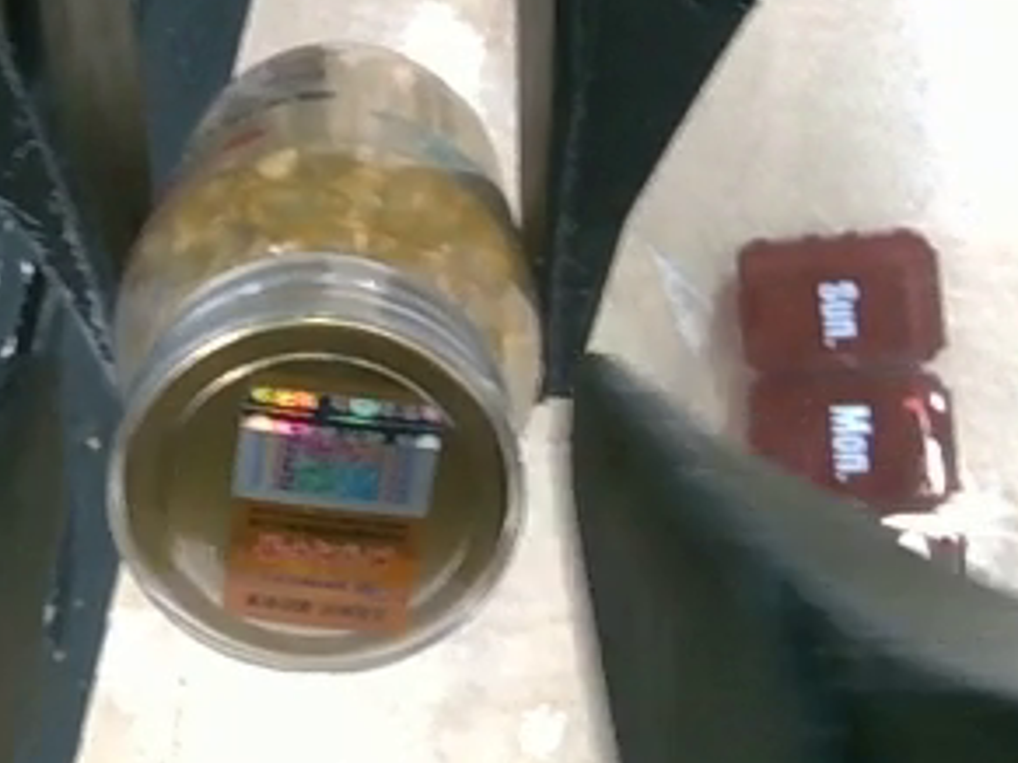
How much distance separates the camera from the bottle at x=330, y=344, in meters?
Its depth is about 0.127 meters.
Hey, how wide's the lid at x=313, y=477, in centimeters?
I'd put it at 3.8 centimeters.
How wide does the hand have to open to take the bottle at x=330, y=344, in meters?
Something like 0.047 meters.
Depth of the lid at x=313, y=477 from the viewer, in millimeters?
129 millimeters, roughly.
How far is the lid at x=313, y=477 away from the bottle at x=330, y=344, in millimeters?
Roughly 13 millimeters in a straight line.
